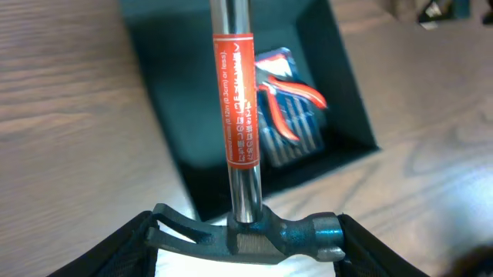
Operator: Compute the real length of the orange label.
A. 1.9 cm B. 3.5 cm
Robot: B.
Operator: please estimate depth for the orange label
A. 21.1 cm B. 40.3 cm C. 5.8 cm D. 11.1 cm
Robot: C.
